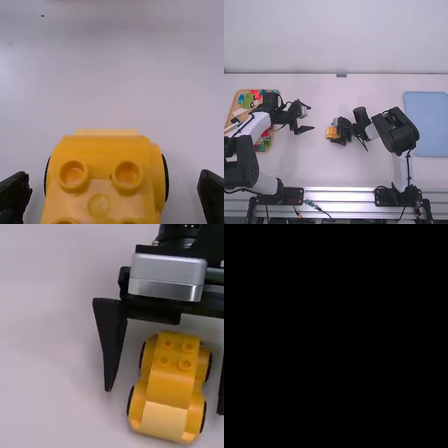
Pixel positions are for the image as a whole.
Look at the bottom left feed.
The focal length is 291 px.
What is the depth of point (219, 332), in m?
0.292
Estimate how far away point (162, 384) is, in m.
0.214
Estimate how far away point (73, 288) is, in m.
0.352
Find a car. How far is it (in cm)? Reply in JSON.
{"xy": [171, 386], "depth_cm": 21.2}
